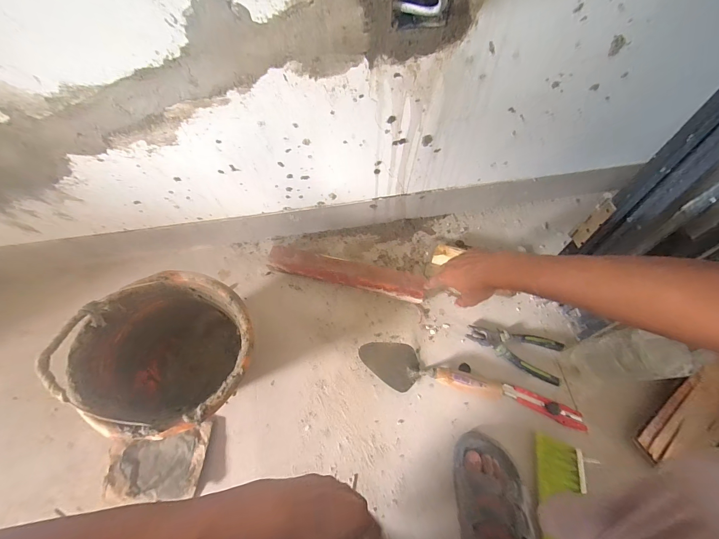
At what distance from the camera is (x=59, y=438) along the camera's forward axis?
57.0 cm

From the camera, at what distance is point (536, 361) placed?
614 millimetres

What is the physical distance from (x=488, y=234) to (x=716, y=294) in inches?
19.44

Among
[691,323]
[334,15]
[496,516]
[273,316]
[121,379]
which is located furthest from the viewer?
[273,316]

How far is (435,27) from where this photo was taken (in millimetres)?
383

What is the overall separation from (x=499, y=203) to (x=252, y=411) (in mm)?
718

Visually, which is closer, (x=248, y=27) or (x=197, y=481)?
(x=248, y=27)

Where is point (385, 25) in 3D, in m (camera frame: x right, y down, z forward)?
(0.031, -0.293, 0.372)

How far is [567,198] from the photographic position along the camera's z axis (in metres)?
0.780

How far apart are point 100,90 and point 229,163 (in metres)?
0.178

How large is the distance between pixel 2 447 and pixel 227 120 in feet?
2.378

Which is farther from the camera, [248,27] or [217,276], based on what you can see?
[217,276]

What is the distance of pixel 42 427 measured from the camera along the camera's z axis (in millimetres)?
581

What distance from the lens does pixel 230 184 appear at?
573mm

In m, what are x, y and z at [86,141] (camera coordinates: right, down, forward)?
(-0.396, -0.186, 0.449)

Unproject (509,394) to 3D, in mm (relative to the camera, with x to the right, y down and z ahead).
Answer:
(287, 240, 593)

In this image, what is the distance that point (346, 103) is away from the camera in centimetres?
45.7

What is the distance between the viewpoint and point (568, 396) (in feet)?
1.945

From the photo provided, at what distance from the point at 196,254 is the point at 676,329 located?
83.8 cm

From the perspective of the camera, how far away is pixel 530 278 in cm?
35.2

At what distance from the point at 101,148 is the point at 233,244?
322mm

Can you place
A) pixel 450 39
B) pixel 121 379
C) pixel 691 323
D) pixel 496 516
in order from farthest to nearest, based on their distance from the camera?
pixel 121 379 > pixel 496 516 > pixel 450 39 > pixel 691 323

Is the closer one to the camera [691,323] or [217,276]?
[691,323]
